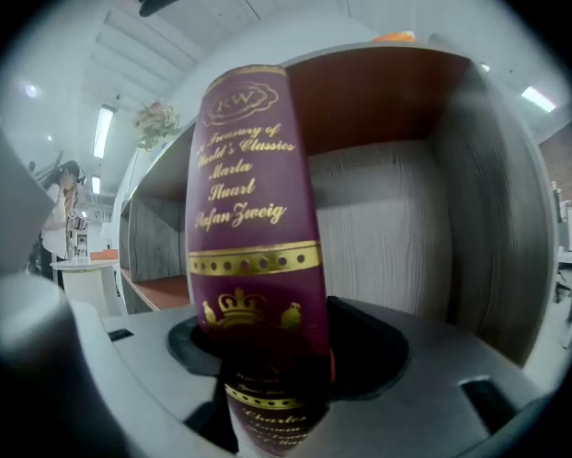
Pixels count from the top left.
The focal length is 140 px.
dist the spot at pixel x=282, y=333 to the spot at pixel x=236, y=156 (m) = 0.104
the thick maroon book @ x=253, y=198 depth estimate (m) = 0.070
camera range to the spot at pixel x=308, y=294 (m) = 0.072
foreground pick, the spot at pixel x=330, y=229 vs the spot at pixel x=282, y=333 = spot at pixel x=282, y=333
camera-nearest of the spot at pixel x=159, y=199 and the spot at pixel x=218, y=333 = spot at pixel x=218, y=333
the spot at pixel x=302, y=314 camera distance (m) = 0.070
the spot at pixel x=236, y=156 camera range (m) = 0.071
